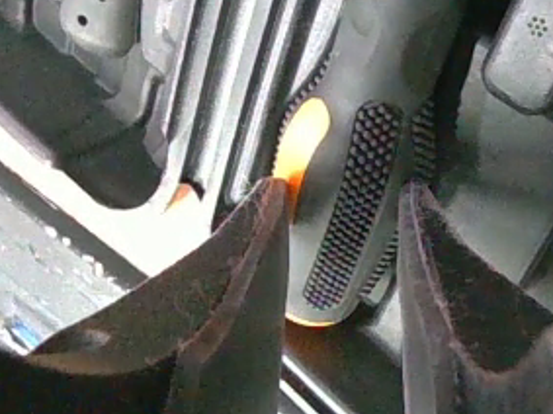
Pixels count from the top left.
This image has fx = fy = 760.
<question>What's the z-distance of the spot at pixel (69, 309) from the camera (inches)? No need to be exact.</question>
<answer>approx. 12 inches</answer>
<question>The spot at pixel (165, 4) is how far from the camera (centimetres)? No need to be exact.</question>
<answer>approx. 17 centimetres</answer>
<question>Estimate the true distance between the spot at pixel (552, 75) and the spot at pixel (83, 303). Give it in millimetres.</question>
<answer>approx. 217 millimetres</answer>
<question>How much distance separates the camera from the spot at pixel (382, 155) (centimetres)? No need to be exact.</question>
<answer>approx. 14 centimetres</answer>
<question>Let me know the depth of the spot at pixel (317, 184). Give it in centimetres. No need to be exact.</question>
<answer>approx. 15 centimetres</answer>
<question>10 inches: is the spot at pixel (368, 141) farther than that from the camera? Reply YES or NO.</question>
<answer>NO</answer>
